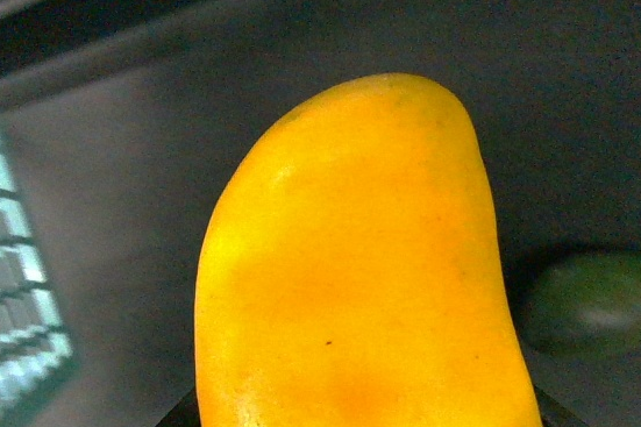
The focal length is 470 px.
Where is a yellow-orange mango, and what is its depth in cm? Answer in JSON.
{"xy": [361, 328], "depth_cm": 6.7}
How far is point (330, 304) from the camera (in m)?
0.07
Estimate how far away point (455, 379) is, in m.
0.07
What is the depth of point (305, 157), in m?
0.07
